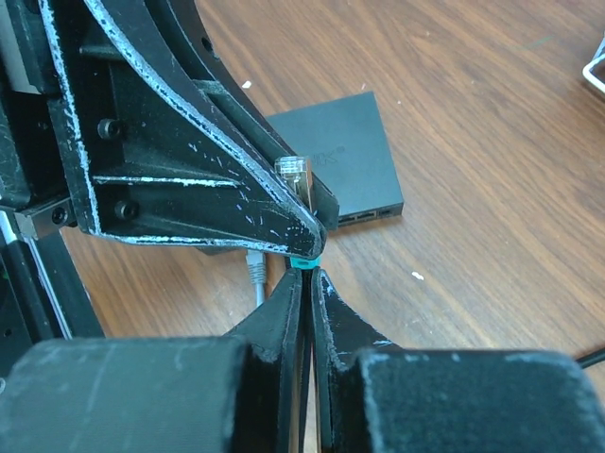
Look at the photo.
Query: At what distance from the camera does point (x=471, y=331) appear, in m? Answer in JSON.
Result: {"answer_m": 0.255}
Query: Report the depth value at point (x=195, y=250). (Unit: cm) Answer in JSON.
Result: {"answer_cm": 30.5}
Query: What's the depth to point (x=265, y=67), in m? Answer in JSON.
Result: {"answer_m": 0.351}
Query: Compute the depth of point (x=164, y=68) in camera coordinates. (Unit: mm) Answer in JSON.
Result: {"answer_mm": 110}
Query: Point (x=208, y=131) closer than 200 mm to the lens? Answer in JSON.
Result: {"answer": true}
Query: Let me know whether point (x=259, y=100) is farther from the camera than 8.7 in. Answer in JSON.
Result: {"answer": true}
